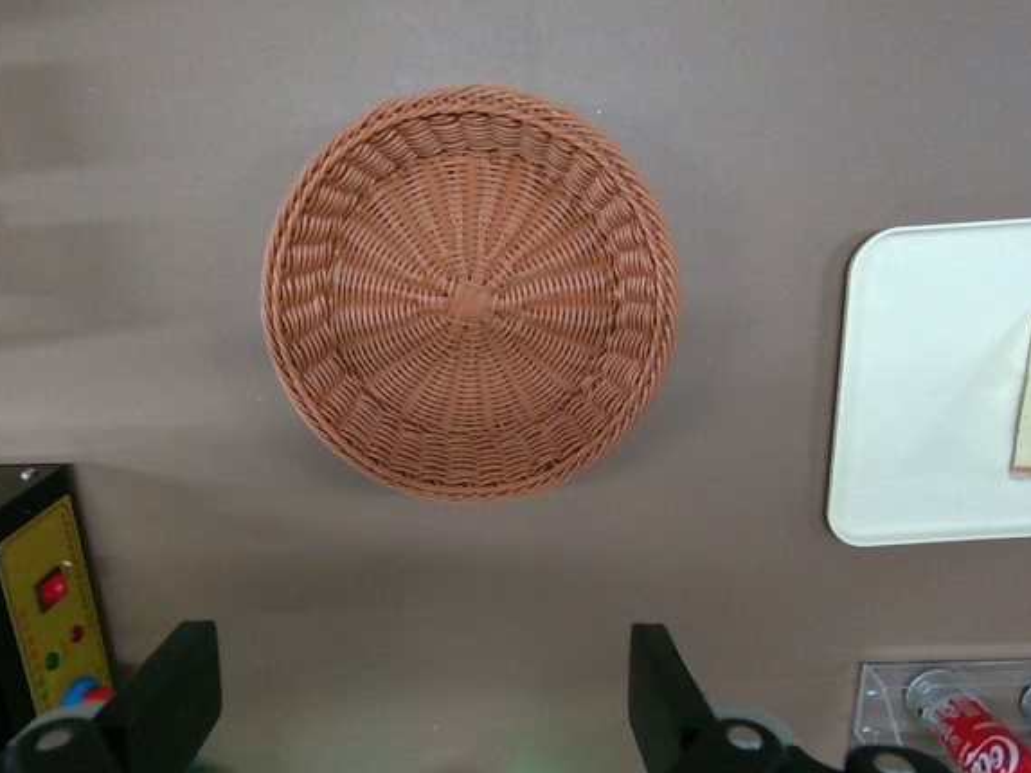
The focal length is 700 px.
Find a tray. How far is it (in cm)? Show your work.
Location: (927, 382)
Opposite edges: (939, 225), (939, 541)
Apparent size = 541 - 225 = 316 px
True size ≈ 26.7 cm
Distance from the camera = focal length · true size / apparent size = 700 · 26.7 / 316 = 59.1 cm
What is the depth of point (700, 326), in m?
0.55
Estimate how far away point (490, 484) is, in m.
0.54
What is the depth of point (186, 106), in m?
0.51
